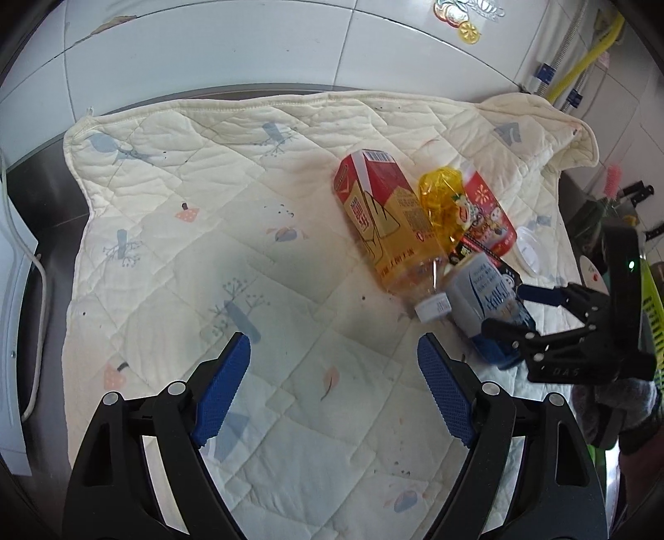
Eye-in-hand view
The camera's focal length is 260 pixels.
* **the surface at (216, 321) range from camera:** 18.8 centimetres
* **the quilted cream cloth at (174, 232) depth (from camera):** 22.3 centimetres
* **depth of the surface at (311, 320):** 20.9 centimetres
* **viewer distance to the surface at (311, 310):** 21.4 centimetres
* **the surface at (314, 53) camera range:** 21.0 centimetres
* **the surface at (173, 202) depth:** 23.9 centimetres
